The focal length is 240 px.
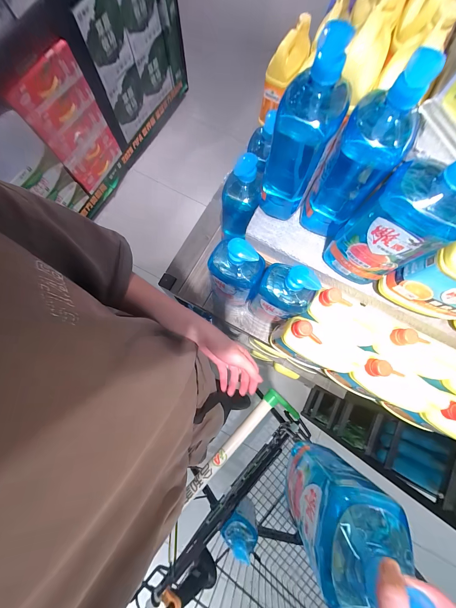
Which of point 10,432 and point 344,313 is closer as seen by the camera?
point 10,432

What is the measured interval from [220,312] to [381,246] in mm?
403

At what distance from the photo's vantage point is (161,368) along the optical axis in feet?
1.192

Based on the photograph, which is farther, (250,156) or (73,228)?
(250,156)

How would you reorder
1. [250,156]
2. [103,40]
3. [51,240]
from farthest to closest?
[103,40]
[250,156]
[51,240]

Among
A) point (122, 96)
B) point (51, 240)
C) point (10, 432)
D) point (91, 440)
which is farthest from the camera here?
point (122, 96)

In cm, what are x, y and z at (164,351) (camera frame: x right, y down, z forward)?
(-10.5, 7.9, 39.8)

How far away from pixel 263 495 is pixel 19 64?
6.062ft

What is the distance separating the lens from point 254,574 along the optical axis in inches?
30.07

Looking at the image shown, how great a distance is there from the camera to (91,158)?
1285 millimetres

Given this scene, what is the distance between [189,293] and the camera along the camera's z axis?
65.4 cm

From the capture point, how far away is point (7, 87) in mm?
893

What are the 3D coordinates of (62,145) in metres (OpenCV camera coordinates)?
(-0.798, -0.761, 1.160)

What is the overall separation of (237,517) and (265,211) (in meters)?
0.926

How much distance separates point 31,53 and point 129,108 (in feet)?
1.864

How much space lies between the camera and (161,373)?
1.167ft

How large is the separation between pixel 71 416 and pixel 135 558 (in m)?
0.172

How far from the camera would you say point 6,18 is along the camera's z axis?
2.638ft

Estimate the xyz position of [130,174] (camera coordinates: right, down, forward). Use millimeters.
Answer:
(-684, -906, 1690)

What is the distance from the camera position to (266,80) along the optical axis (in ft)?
2.071

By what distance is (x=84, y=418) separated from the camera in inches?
8.29

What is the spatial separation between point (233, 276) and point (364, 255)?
0.749ft

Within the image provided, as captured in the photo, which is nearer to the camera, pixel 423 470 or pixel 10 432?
pixel 10 432
